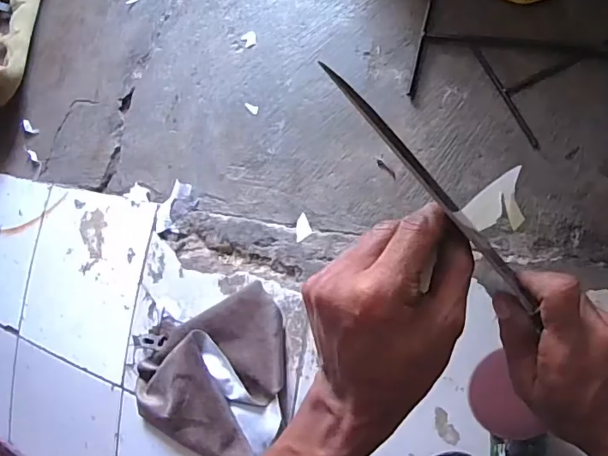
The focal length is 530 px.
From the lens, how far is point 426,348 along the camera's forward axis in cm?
27.3

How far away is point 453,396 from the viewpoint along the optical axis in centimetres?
59.3

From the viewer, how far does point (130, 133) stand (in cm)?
90.5

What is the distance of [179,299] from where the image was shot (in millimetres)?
764

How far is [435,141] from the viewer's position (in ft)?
2.21

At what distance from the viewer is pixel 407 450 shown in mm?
596

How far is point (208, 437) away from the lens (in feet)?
2.22

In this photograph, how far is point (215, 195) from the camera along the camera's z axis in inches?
31.54

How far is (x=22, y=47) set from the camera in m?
1.00
